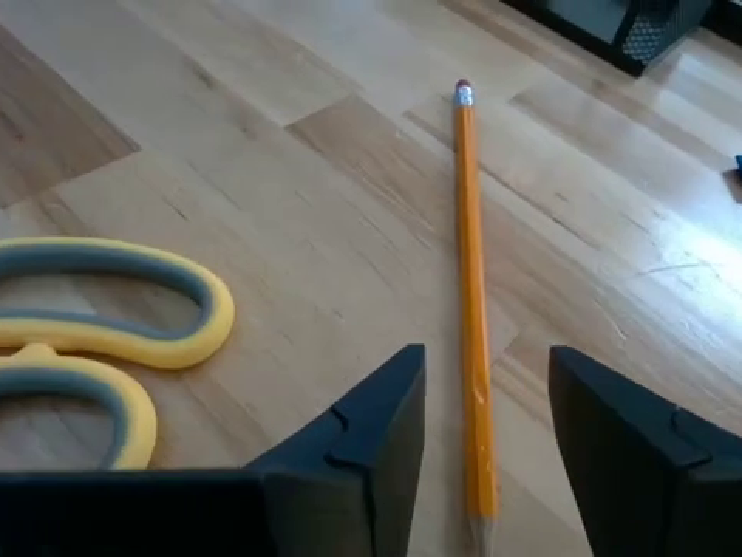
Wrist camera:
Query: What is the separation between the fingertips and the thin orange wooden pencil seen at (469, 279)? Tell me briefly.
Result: 5.8 cm away.
